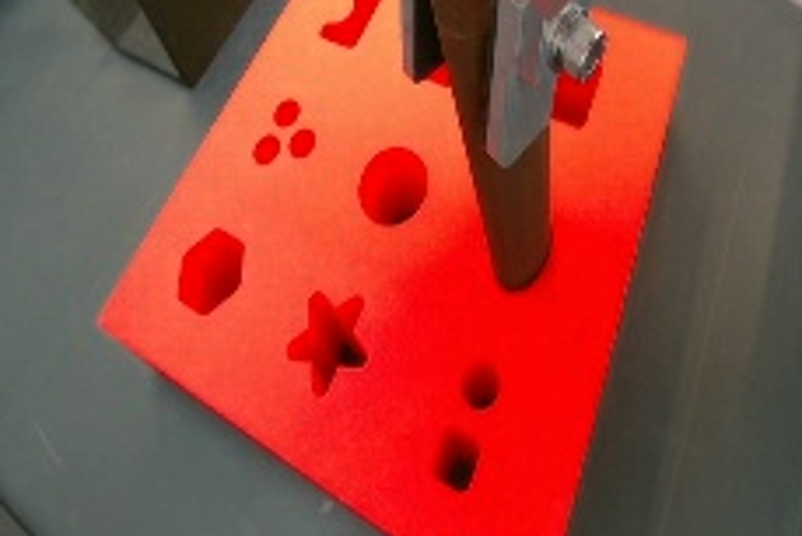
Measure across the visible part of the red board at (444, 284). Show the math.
Actual size ≈ 22.8 cm
Edges: (170, 201), (615, 336)
Size in the image = √((615 - 170)² + (336 - 201)²) = 465 px
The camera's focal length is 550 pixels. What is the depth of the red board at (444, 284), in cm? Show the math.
Depth = focal length · actual size / size in the image = 550 · 22.8 / 465 = 27.0 cm
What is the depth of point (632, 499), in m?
0.251
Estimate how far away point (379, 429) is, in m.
0.229
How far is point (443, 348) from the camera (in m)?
0.241
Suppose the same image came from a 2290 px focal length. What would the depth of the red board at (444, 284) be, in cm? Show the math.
Depth = focal length · actual size / size in the image = 2290 · 22.8 / 465 = 112.3 cm
